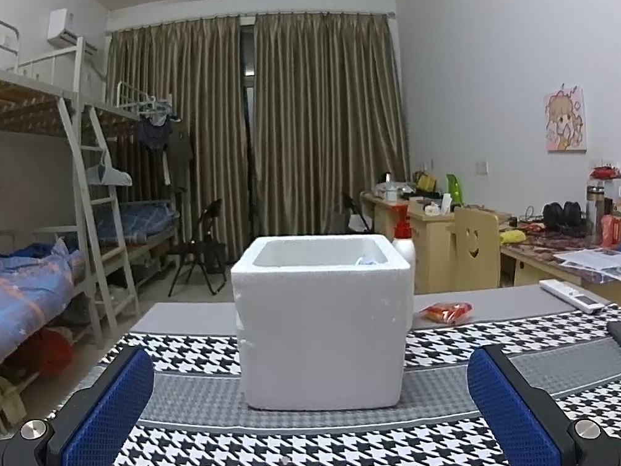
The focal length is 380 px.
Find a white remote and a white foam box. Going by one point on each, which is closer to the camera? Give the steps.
White remote: at (576, 298), depth ≈ 58.8 cm
White foam box: at (325, 320), depth ≈ 35.0 cm
Comparison: 35.0 < 58.8
Answer: white foam box
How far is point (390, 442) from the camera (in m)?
0.315
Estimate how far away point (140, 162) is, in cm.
374.5
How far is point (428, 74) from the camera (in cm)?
304.8
